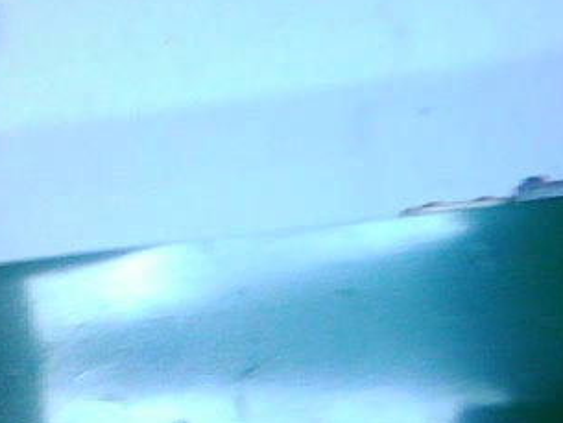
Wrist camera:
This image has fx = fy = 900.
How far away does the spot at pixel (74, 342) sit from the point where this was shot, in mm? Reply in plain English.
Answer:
Relative to the camera, the spot at pixel (74, 342) sits at a depth of 272 mm.
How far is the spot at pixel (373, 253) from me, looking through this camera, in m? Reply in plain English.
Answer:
In camera coordinates, the spot at pixel (373, 253) has a depth of 0.252 m.
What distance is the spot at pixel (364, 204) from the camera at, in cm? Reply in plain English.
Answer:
From the lens, the spot at pixel (364, 204) is about 33.2 cm away.
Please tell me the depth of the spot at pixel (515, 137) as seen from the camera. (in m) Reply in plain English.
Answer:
The spot at pixel (515, 137) appears at a camera distance of 0.322 m.
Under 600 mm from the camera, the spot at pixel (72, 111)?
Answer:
yes
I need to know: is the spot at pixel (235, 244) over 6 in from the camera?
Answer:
yes
